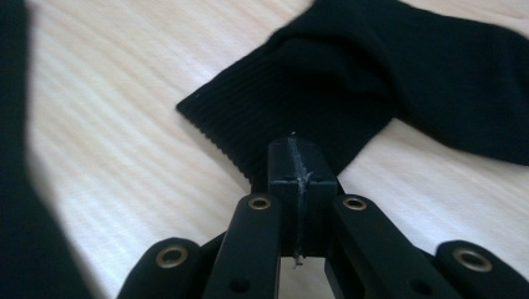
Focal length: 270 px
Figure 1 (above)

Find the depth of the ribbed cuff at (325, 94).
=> ~11.5 cm.
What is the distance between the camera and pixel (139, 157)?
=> ~11.9 cm.
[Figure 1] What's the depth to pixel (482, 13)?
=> ~15.4 cm.
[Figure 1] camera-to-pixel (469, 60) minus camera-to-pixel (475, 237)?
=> ~2.7 cm.
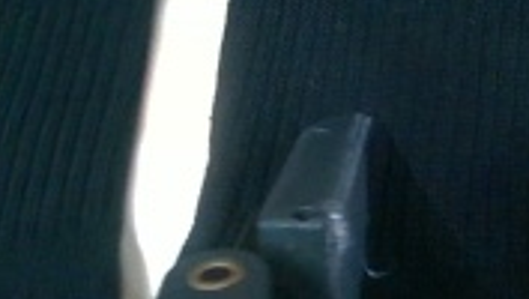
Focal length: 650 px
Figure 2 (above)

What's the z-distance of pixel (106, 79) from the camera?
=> ~10.8 cm.
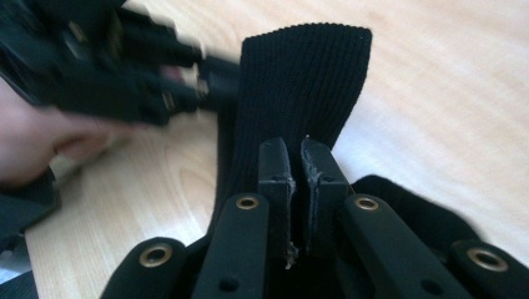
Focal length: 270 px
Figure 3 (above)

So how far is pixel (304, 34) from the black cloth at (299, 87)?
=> ~2.1 cm.
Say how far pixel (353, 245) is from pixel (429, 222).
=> ~11.0 cm.
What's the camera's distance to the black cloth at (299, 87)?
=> ~10.9 cm.
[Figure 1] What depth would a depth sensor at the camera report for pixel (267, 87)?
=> ~11.6 cm.
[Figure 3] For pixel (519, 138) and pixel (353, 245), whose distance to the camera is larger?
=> Pixel (519, 138).
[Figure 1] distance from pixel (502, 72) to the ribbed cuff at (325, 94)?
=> ~9.1 cm.
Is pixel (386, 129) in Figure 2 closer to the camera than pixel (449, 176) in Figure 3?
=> Yes.
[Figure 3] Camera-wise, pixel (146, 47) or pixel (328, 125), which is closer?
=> Pixel (328, 125).
